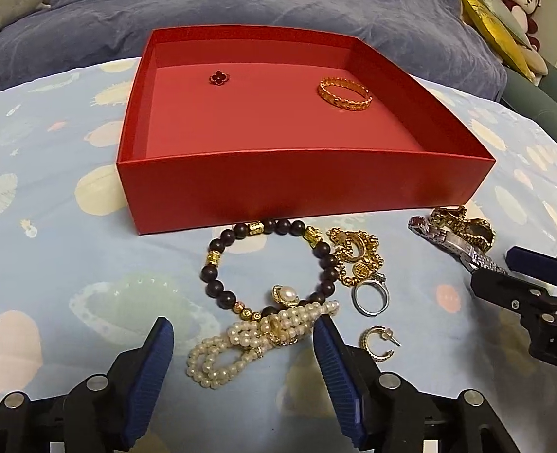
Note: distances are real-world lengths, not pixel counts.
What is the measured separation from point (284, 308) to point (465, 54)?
48.05 inches

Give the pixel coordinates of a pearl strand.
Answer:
[243, 350]

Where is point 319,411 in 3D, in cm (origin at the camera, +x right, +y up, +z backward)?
(1.9, -7.6, -10.9)

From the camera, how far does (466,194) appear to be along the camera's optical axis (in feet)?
0.658

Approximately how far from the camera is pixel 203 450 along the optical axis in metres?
0.090

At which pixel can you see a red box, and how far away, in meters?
(292, 184), 0.150 meters

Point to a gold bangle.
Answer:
(344, 95)

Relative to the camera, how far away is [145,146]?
18.4cm

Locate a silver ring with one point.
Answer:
(370, 298)

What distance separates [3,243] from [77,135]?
110 mm

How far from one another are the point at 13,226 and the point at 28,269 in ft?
0.137

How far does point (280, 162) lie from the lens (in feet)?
0.447

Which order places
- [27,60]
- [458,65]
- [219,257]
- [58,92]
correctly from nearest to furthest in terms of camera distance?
[219,257]
[58,92]
[27,60]
[458,65]

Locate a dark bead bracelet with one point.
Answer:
[216,270]

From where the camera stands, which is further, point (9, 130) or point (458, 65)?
point (458, 65)

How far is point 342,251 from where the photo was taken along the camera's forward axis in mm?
162

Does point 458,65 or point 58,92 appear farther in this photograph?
point 458,65

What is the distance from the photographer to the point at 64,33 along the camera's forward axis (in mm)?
519

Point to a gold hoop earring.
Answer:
(377, 342)

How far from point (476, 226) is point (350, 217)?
0.099 m

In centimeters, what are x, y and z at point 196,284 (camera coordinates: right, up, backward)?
(-3.9, -2.7, -13.7)

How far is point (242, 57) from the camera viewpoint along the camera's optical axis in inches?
12.00

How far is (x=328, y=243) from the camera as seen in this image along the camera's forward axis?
0.166 meters
